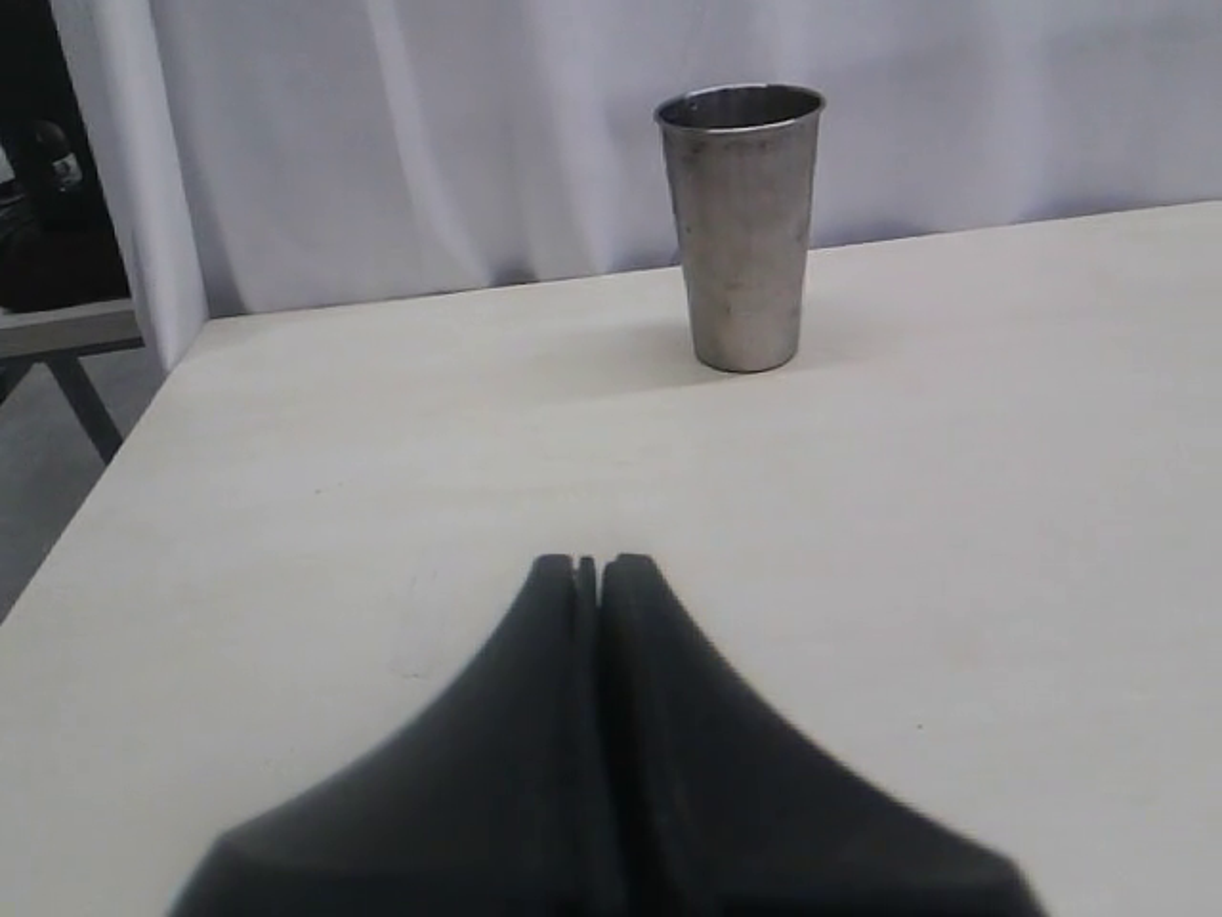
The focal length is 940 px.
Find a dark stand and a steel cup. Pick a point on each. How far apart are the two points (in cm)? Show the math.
Dark stand: pixel (58, 325), depth ≈ 78.0 cm
Steel cup: pixel (743, 218), depth ≈ 48.5 cm
Offset in the image plane ≈ 52.2 cm
Depth offset = 78.0 - 48.5 = 29.5 cm
Distance = √(offset in the image plane² + depth offset²) = √(52.2² + 29.5²) = 60.0 cm
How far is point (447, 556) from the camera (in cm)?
43.4
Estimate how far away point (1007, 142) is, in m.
0.66
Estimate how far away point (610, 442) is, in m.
0.50
